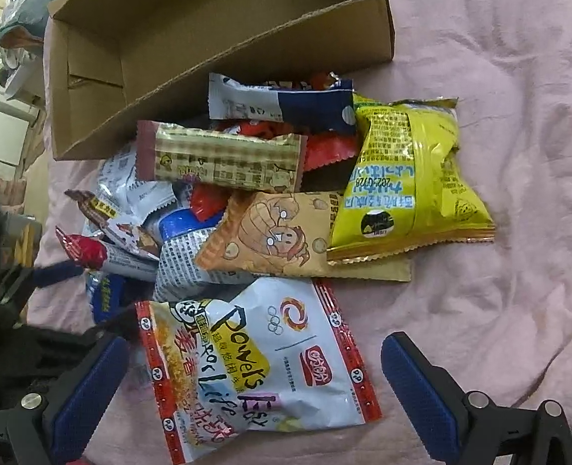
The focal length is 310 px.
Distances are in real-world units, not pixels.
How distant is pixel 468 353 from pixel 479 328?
1.3 centimetres

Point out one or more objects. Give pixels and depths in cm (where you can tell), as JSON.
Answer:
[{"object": "pink bedspread", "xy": [542, 139]}, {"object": "checkered bar", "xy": [221, 157]}, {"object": "yellow bag", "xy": [407, 175]}, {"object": "orange peanut bag", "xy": [281, 235]}, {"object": "open cardboard box", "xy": [266, 48], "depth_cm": 14.2}]

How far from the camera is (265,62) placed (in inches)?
6.21

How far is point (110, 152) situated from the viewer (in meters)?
0.22

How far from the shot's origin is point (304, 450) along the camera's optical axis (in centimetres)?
14.7

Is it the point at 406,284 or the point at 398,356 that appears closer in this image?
the point at 398,356

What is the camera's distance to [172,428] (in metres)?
0.15

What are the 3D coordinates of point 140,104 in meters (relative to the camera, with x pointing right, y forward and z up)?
(-0.086, 0.162, 0.080)

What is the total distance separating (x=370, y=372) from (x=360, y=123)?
127 mm

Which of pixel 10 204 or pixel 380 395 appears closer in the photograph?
pixel 380 395

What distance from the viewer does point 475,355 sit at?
117 millimetres

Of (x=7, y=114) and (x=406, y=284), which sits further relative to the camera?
(x=7, y=114)

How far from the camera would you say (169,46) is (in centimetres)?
25.2

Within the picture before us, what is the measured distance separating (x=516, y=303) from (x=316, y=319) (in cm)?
10.3

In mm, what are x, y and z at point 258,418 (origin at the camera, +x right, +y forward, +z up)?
(-13, 149, -103)

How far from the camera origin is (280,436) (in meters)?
0.15

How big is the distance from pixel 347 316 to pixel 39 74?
1.03m

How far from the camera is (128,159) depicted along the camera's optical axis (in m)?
0.20
